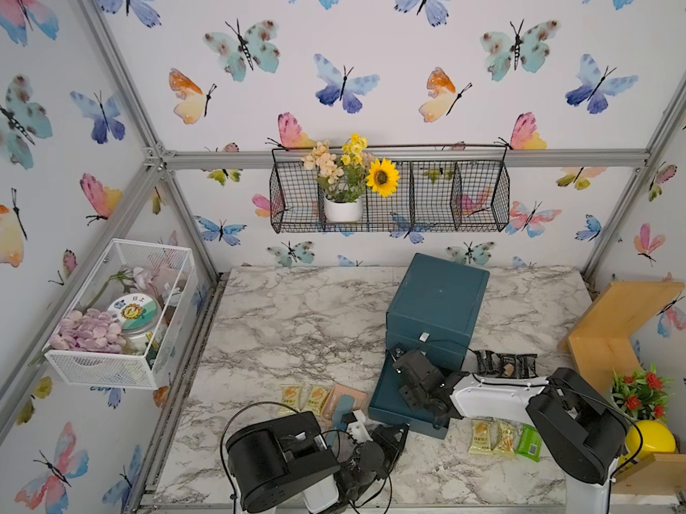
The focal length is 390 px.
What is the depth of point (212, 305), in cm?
119.9
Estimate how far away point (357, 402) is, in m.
0.964
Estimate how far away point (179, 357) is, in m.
1.096
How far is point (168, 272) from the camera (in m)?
0.796
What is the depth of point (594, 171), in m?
1.005
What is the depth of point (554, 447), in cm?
52.0
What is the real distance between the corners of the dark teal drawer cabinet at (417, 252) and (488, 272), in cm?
17.3
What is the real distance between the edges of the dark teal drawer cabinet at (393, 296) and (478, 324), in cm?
19.3
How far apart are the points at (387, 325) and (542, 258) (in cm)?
61.3
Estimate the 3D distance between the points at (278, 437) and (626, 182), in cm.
104.7
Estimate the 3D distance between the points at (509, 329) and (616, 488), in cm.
45.9
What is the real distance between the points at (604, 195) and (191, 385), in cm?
117.8
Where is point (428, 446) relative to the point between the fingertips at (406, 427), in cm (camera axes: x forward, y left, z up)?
0.6, -4.9, -4.5
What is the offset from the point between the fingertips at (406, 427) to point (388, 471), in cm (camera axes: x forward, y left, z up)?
-6.6, 4.2, -7.4
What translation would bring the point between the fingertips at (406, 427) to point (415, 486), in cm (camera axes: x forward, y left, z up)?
-4.6, -1.6, -11.3
